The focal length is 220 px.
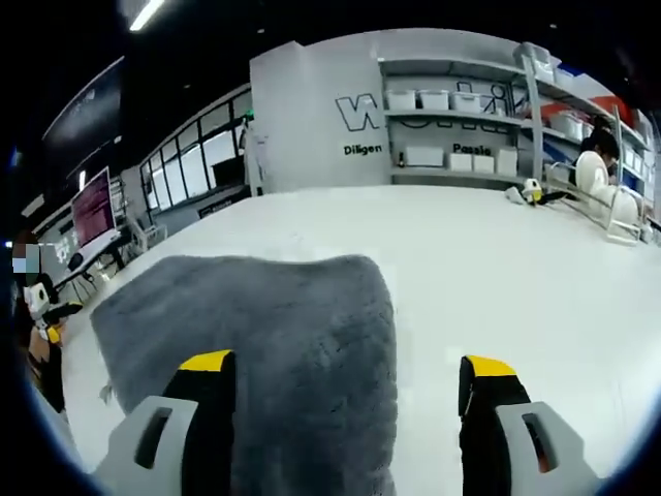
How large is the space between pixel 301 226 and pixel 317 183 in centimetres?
230.5

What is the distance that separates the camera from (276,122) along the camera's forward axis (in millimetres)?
2274

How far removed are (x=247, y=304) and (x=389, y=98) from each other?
7.090ft

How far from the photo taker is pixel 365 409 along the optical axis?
11.9 cm

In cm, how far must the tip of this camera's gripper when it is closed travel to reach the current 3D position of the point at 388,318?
7.6

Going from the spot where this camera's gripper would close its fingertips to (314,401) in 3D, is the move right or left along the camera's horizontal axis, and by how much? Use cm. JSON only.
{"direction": "left", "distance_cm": 3.3}

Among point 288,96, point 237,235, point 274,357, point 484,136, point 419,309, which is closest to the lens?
point 274,357

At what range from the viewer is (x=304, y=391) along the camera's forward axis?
145 mm

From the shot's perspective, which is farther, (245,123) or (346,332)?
(245,123)

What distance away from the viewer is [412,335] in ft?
0.652

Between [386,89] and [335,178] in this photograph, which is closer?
[386,89]

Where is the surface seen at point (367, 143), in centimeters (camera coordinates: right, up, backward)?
(27.4, 134.5, -230.5)

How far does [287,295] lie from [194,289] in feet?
0.648

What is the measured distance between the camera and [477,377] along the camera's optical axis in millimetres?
73

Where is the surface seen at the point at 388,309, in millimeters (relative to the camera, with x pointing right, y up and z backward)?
(45, -51, -209)

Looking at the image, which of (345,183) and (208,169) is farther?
(208,169)

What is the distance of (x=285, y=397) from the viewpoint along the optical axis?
0.141 metres

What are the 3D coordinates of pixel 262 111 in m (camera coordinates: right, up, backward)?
(-1.039, 1.885, -2.202)

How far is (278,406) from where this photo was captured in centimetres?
13.3

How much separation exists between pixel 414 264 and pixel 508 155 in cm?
222.7

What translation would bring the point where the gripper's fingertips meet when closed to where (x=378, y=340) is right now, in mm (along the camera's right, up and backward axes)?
(18, -15, -47)

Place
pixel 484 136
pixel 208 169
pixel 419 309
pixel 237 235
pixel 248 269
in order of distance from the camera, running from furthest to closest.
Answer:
1. pixel 208 169
2. pixel 484 136
3. pixel 237 235
4. pixel 248 269
5. pixel 419 309

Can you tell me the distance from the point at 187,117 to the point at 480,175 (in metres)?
5.424

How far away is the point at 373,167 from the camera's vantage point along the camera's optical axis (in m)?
2.431

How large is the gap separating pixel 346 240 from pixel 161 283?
41.1 centimetres

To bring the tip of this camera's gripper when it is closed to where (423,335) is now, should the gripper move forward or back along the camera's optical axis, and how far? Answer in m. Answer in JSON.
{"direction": "forward", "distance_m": 0.068}

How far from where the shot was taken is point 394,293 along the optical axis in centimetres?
26.2
